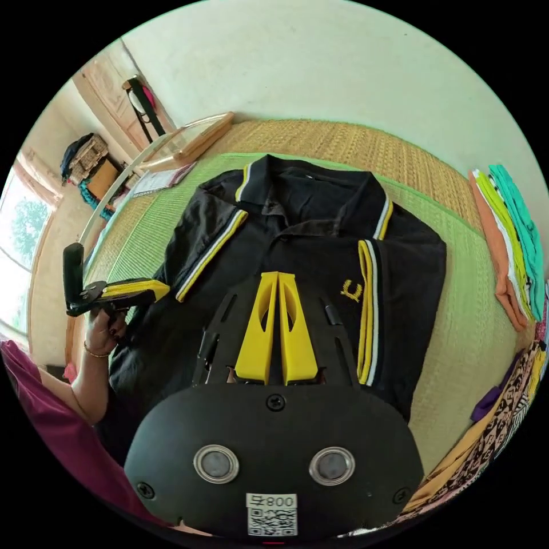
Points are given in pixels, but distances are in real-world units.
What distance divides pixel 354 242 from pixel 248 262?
0.165m

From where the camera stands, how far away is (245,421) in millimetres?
38

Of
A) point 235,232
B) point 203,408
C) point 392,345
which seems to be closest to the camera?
point 203,408

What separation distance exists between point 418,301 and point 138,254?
1.994 ft

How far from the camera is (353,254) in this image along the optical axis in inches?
8.54

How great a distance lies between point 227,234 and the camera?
0.265m

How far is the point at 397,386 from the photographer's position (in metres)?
0.148

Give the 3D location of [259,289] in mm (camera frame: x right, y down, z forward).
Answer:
(-10, 6, 100)

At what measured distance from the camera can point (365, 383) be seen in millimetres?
159

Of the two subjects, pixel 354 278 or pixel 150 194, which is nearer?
pixel 354 278

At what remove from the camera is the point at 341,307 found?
0.200m

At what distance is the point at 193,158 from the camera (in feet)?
1.319

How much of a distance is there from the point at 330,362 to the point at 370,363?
6.12 inches

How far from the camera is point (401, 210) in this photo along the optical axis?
21.8 cm

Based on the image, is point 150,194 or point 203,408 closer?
point 203,408

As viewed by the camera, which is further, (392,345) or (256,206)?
(256,206)

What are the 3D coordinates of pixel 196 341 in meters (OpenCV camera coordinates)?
(-0.125, 0.098, 0.223)

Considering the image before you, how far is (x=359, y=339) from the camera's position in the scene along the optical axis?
18.4 centimetres

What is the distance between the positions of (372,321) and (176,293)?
1.024ft

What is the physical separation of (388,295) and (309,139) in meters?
0.433

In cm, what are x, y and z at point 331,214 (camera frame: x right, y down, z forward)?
(9.4, -10.9, 24.5)

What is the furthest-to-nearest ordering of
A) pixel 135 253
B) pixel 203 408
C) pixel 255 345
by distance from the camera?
1. pixel 135 253
2. pixel 255 345
3. pixel 203 408

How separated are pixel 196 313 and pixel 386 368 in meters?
0.293
